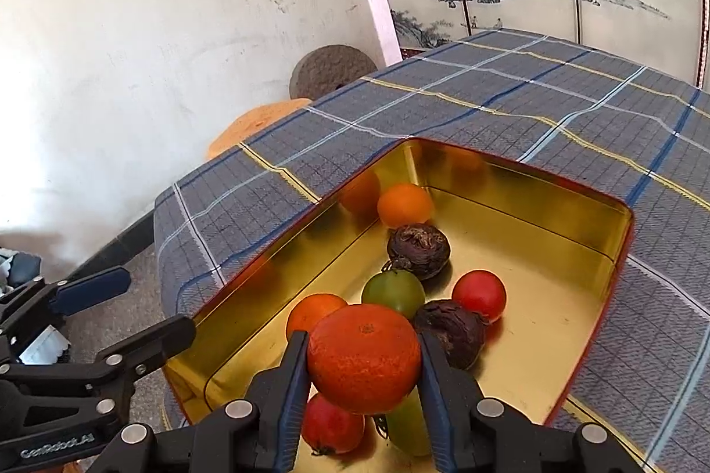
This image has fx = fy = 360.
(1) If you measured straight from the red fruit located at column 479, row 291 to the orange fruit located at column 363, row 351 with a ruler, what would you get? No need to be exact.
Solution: 0.10 m.
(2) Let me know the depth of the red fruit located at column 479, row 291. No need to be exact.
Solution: 0.18 m.
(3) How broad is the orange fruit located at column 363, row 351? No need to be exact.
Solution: 0.03 m.
